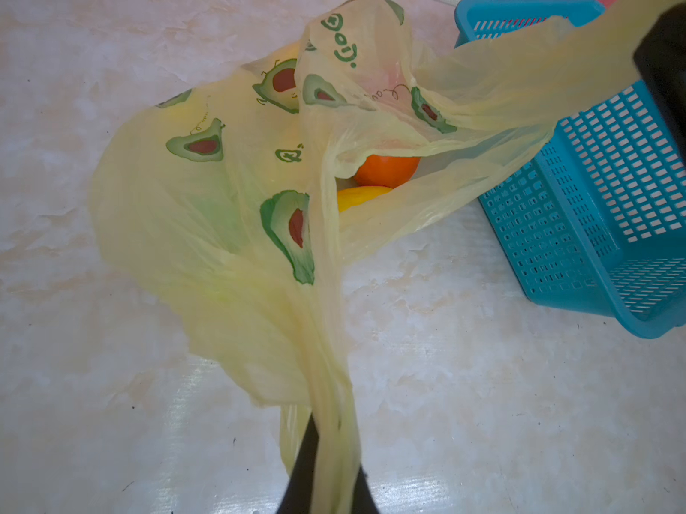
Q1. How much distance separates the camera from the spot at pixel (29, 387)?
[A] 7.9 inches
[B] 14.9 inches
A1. [A] 7.9 inches

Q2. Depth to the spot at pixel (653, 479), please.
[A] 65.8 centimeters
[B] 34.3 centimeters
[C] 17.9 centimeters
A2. [B] 34.3 centimeters

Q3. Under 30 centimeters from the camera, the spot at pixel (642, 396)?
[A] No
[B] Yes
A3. [A] No

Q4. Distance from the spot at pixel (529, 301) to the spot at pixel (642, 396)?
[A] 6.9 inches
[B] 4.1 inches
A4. [A] 6.9 inches

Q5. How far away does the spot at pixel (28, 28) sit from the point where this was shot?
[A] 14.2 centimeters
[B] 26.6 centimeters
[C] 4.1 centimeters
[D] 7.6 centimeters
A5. [B] 26.6 centimeters

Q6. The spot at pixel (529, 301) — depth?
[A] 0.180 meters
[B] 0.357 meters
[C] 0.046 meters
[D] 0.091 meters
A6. [B] 0.357 meters

